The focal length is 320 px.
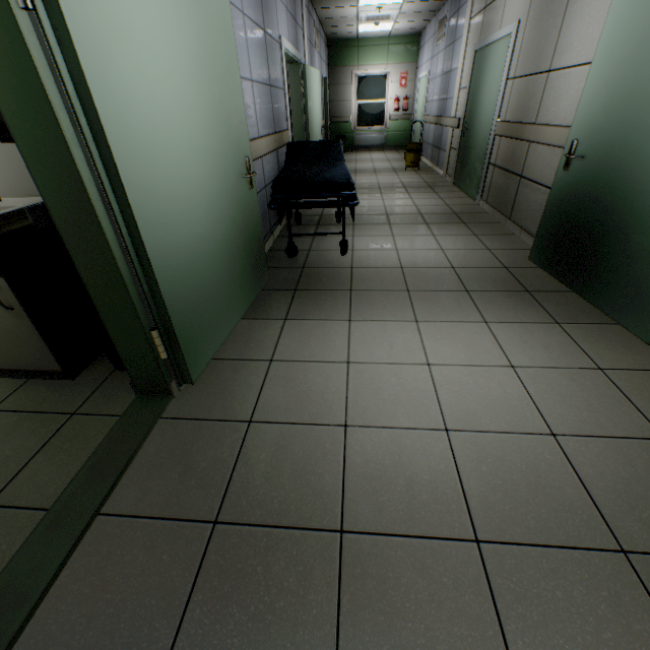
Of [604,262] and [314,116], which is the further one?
[314,116]

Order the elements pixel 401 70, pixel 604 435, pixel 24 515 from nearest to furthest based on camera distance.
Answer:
1. pixel 24 515
2. pixel 604 435
3. pixel 401 70

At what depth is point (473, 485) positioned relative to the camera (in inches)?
54.1

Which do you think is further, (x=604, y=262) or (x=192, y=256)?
(x=604, y=262)

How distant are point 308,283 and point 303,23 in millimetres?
5913

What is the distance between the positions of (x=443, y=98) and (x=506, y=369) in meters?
7.98

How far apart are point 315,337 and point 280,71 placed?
4.11 meters

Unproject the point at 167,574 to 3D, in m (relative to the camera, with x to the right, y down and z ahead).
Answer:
(-0.56, 0.88, 1.15)

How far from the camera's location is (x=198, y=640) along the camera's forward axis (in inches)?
39.4

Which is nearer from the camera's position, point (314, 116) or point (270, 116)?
point (270, 116)

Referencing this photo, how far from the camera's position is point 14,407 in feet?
6.07

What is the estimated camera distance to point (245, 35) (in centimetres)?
299

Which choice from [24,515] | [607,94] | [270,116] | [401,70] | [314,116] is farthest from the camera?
[401,70]

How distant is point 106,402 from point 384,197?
17.7ft

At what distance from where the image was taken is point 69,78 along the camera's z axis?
1126 mm

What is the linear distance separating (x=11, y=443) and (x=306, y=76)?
22.0ft

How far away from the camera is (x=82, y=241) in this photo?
54.0 inches

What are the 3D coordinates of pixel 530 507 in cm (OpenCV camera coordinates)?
(82, 73, 129)

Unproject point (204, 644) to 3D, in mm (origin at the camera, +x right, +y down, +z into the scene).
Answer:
(-368, 976, 993)

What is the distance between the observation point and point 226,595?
3.58ft

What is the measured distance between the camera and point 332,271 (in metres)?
3.26

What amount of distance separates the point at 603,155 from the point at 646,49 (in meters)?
0.59

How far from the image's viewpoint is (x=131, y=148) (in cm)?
134
